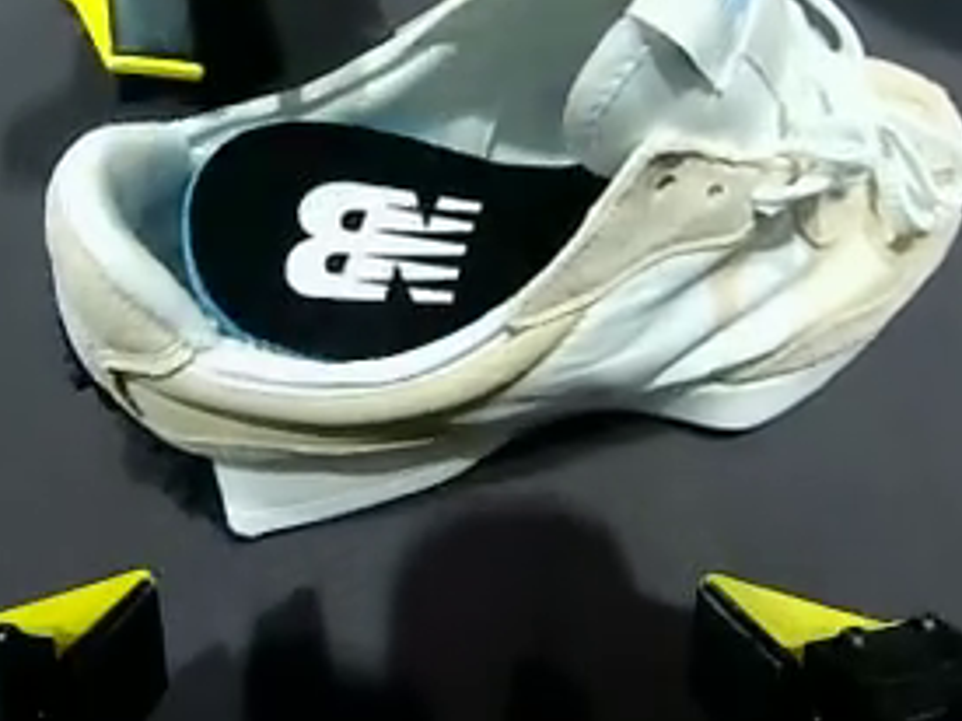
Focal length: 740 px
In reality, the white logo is 3.6 cm wide.
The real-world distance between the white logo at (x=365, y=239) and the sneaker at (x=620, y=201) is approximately 6.2 cm.
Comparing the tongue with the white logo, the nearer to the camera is the tongue.
